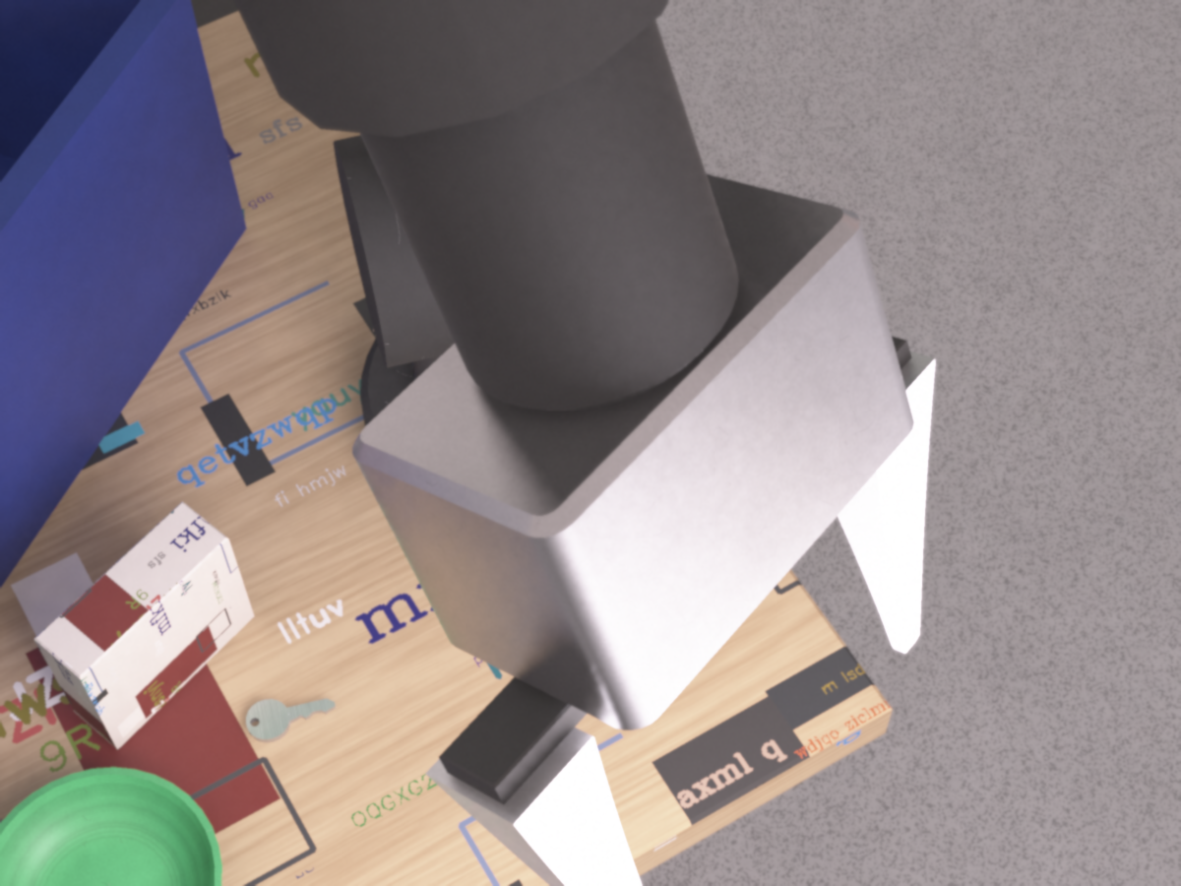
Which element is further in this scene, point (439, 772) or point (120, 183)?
point (120, 183)

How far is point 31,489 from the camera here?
90.3cm

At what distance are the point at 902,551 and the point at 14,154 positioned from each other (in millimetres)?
684

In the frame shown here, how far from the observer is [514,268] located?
339 millimetres

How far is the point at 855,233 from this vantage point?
381 millimetres

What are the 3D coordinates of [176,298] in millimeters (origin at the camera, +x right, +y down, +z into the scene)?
(-195, -68, 967)

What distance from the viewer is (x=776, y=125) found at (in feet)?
6.079

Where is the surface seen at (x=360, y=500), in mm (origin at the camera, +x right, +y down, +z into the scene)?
(-104, 26, 932)

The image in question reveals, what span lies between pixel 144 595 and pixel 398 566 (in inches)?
5.10

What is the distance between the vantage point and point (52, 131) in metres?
0.825

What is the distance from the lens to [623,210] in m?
0.337

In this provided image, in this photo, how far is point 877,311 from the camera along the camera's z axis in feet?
1.291

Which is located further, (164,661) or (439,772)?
(164,661)

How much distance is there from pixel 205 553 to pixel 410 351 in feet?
0.400

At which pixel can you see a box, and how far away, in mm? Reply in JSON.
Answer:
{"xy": [148, 625], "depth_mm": 827}

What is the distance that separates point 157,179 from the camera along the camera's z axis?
35.62 inches

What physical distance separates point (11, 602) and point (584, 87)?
2.133ft

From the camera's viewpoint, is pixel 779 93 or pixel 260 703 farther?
pixel 779 93
